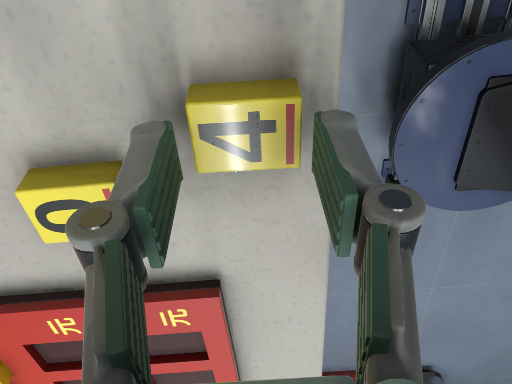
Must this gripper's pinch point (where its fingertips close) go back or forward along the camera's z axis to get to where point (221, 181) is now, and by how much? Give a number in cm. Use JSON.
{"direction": "forward", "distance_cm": 4.6}

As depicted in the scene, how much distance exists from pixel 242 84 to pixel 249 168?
3.1 centimetres

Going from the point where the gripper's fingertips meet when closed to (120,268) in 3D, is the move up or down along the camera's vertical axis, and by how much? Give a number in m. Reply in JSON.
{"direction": "down", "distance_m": 0.024}

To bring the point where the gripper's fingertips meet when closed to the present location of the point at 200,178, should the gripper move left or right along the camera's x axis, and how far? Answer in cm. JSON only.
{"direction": "left", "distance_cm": 2.1}

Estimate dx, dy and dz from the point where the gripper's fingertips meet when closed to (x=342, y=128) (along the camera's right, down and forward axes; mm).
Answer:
(30, -12, -8)

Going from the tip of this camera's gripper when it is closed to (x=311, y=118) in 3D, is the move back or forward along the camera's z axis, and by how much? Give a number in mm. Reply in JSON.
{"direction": "forward", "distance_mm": 28}

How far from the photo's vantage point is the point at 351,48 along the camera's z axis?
3.294 feet

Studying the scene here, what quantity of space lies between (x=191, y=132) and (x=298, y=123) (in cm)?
3.8

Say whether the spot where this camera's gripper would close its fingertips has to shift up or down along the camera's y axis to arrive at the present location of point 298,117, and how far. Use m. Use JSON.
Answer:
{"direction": "up", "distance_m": 0.018}

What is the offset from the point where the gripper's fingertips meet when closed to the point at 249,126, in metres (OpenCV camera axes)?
(0.001, -0.015, 0.010)

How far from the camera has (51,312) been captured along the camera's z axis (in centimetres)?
21.5

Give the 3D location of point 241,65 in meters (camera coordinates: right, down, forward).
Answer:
(-0.005, -0.045, 0.149)

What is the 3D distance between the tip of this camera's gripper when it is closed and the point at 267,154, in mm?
21

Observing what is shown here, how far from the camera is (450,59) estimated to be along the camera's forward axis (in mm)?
799

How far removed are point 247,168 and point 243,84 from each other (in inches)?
1.22

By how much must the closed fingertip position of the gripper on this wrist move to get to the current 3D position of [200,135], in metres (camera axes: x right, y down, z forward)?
(-0.016, -0.012, 0.012)

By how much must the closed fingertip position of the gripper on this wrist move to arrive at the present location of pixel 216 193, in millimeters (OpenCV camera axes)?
(-14, 8, 50)

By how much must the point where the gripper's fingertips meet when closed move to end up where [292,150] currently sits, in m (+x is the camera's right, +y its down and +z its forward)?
(0.017, -0.008, 0.018)

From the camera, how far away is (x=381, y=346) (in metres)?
0.08

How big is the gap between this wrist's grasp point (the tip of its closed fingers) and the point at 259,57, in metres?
0.04
